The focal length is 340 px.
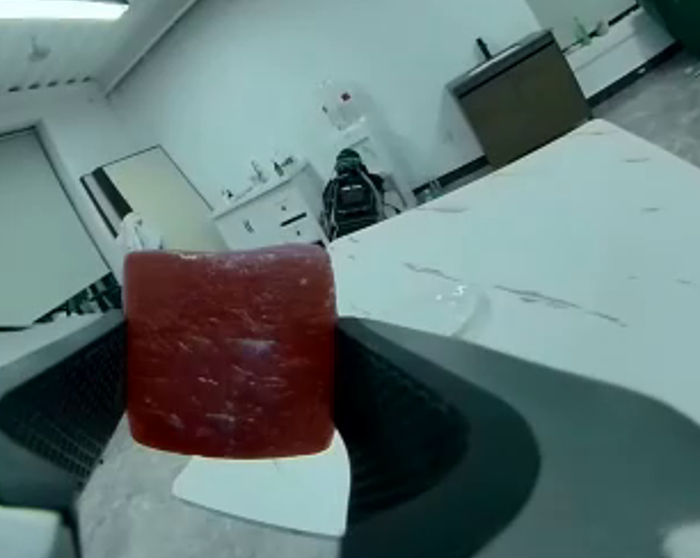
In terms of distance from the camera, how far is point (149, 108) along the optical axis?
10.479 feet

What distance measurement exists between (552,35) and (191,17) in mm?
3248

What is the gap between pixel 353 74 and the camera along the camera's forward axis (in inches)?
104.71

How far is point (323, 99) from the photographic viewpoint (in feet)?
8.399

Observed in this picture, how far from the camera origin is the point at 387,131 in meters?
2.889

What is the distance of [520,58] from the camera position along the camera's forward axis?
6.570 ft

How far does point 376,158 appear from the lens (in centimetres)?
268.3

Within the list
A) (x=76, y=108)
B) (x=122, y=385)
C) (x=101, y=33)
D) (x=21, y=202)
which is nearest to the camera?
(x=122, y=385)

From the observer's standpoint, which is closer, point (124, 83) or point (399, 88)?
point (399, 88)

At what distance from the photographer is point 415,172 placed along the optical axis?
10.029 feet

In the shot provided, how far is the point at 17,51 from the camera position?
1554 mm

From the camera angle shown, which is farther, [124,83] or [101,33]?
[124,83]

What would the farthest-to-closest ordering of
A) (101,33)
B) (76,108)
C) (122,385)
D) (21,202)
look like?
(76,108), (21,202), (101,33), (122,385)

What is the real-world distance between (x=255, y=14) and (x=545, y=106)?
2.558 metres

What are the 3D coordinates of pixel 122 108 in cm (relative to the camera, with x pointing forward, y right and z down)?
(326.1, -278.4, -199.7)

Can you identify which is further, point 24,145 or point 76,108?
point 76,108

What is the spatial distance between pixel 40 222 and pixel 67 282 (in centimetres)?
69.9

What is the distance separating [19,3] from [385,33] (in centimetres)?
270.7

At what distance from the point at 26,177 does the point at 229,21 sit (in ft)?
9.025

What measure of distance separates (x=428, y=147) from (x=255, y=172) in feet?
5.722

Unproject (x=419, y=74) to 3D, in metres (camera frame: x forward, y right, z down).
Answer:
(2.572, 0.665, -1.607)

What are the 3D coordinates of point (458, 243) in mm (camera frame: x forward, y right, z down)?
(639, 193, -56)

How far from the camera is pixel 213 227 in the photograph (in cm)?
384.8
